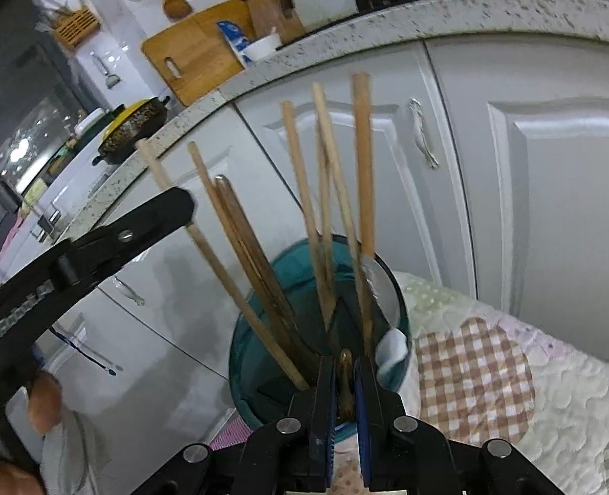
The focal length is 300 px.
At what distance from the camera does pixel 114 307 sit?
52.2 centimetres

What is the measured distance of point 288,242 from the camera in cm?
78.8

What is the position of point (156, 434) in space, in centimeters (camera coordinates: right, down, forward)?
(-40.6, 46.3, 60.7)

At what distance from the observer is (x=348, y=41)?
0.300m

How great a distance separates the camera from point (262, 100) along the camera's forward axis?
0.534m

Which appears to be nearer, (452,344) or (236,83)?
(452,344)

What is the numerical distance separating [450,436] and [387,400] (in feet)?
0.517

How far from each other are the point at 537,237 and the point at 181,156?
0.643 metres

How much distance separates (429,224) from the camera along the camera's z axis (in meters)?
0.495

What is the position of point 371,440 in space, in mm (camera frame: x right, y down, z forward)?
(17, 52, 68)

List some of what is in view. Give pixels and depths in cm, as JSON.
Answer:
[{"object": "teal holder", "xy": [287, 266], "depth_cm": 20.3}]

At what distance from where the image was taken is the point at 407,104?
1.134ft

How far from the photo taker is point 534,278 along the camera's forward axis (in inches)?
15.24

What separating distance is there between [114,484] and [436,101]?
1.096 metres

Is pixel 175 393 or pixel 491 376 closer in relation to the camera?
pixel 491 376

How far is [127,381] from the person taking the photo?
55.1 cm

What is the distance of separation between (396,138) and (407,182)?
0.281 ft

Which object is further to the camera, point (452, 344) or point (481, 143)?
point (481, 143)
